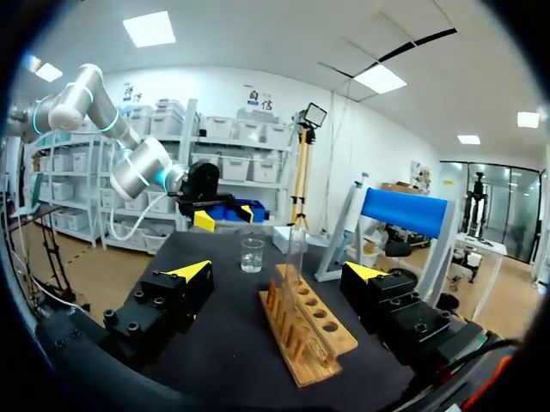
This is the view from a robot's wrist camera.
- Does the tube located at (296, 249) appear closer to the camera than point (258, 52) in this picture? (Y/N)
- Y
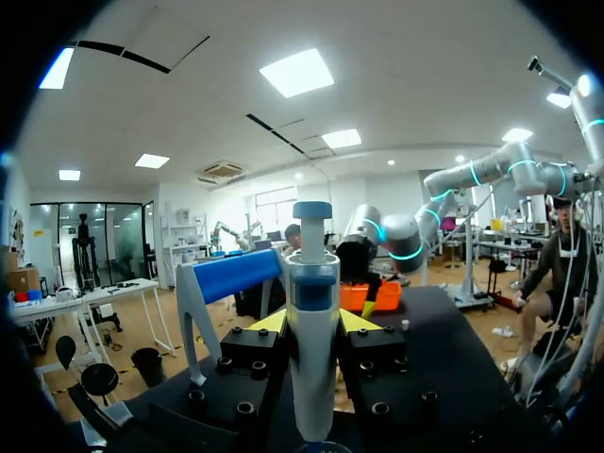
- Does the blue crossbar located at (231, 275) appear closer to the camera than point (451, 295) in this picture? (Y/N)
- Y
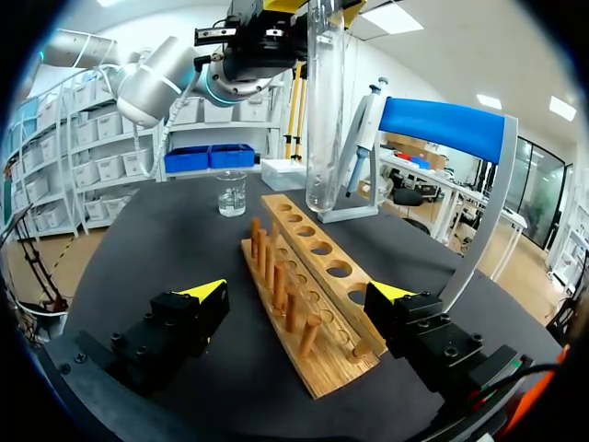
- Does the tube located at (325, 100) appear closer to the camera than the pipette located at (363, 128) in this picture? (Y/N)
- Y
